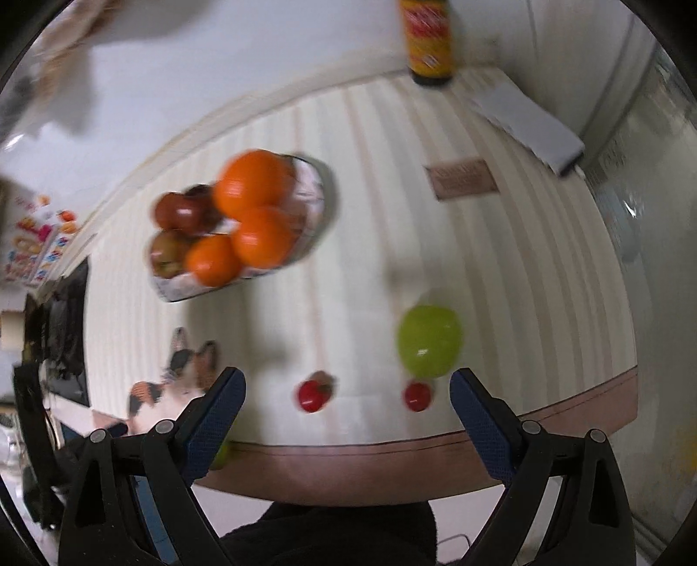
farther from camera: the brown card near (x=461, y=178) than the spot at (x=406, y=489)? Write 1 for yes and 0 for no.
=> 1
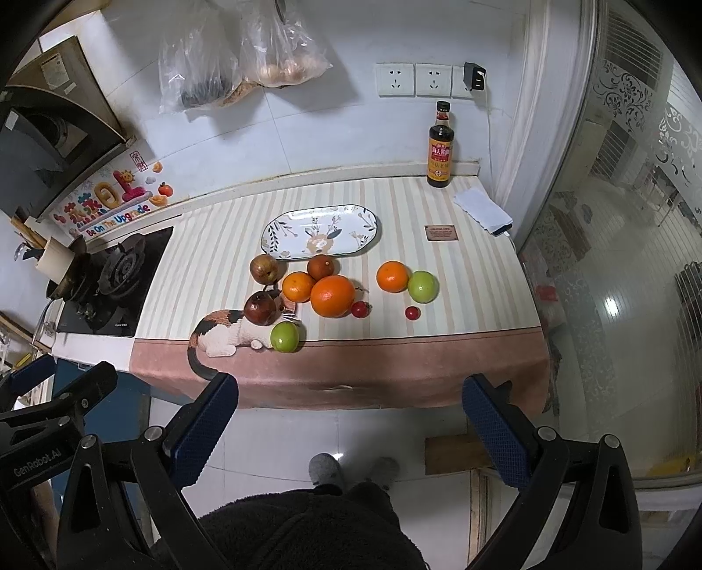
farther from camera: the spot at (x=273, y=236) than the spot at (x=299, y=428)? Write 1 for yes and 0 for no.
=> 0
